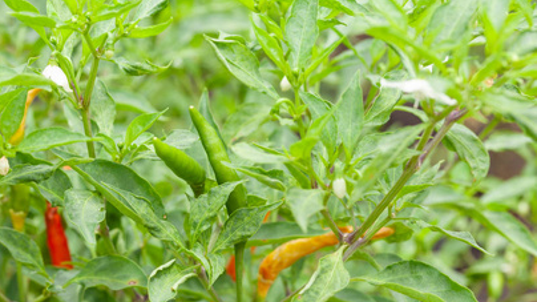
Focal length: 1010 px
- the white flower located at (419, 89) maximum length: 3cm.
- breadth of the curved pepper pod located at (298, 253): 1cm.
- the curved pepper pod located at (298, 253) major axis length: 7cm.
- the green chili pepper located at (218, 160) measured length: 5cm.
